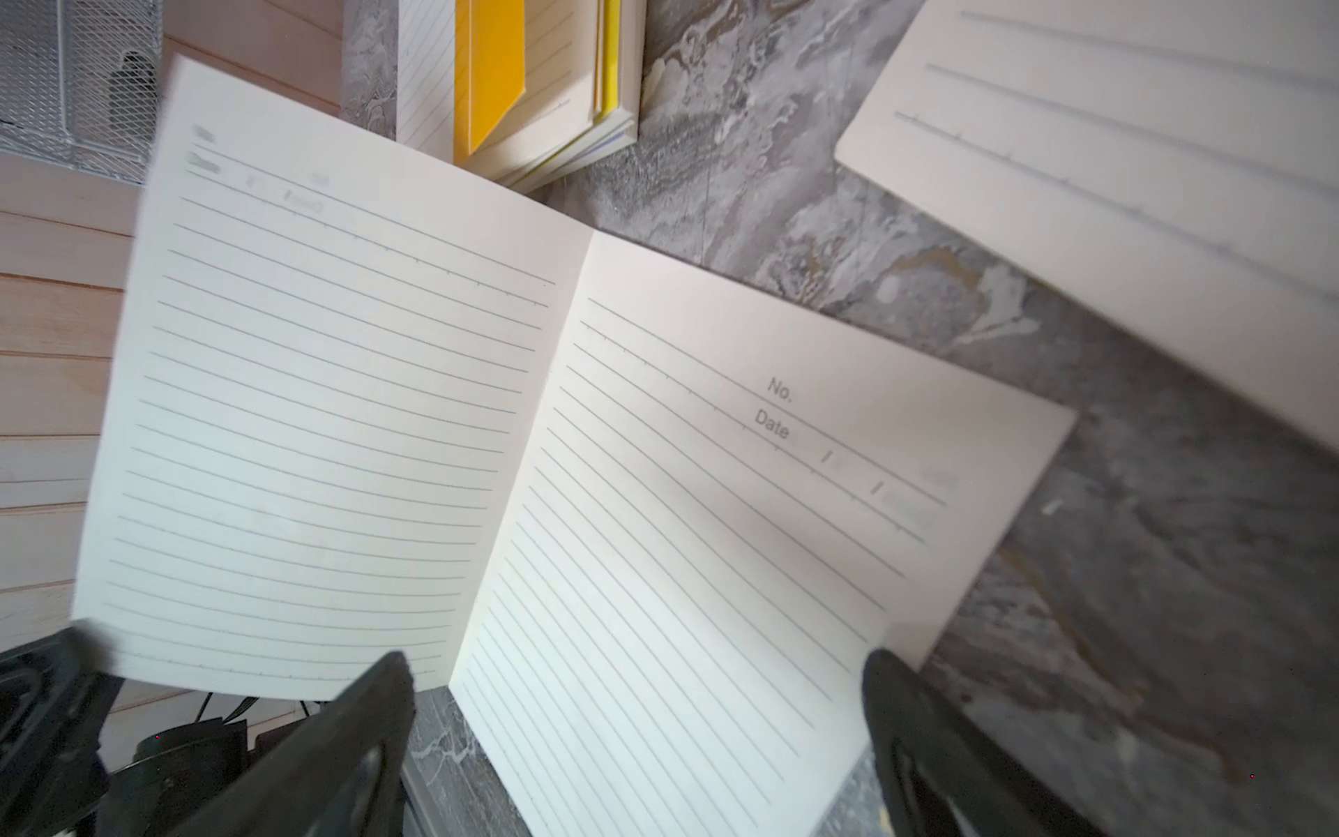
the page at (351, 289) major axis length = 196 mm
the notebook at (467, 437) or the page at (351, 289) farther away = the notebook
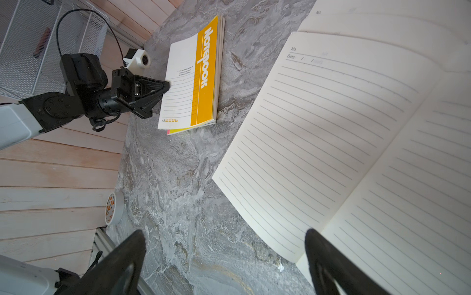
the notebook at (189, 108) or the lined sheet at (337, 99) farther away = the notebook
